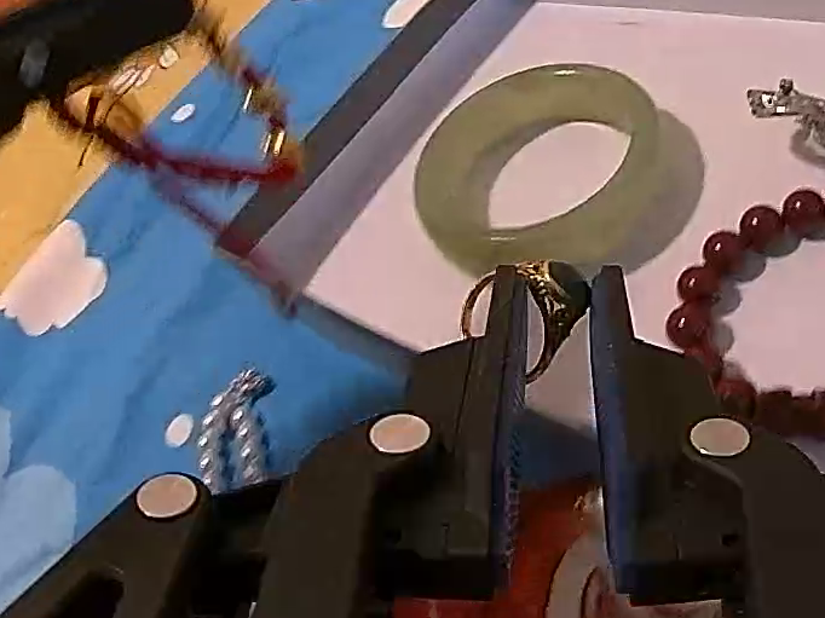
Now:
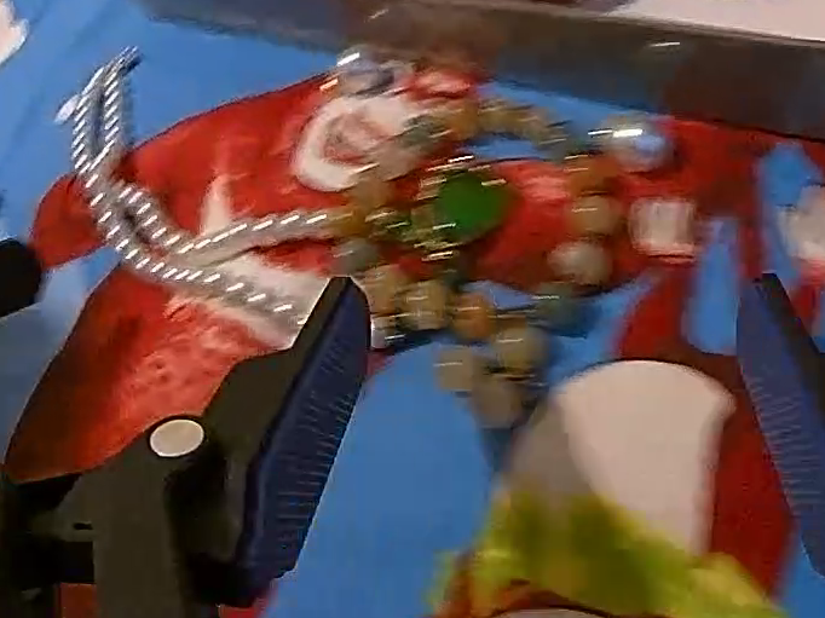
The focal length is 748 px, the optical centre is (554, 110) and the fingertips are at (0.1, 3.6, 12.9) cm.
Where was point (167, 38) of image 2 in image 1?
[306, 355]
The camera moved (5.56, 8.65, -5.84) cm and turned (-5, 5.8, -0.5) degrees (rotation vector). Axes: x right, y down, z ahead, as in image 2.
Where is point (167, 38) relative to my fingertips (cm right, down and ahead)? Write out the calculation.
Same point in image 1: (306, 355)
Lens distortion: too large to triangulate
Depth by eye ≈ 27.2 cm
Right of the camera ≈ -15.6 cm
Down from the camera ≈ -2.9 cm
Offset = (right, down, depth) - fingertips = (-15.6, -2.9, 27.2) - (0.1, 3.6, 12.9) = (-15.7, -6.5, 14.3) cm
Between the fingers? no
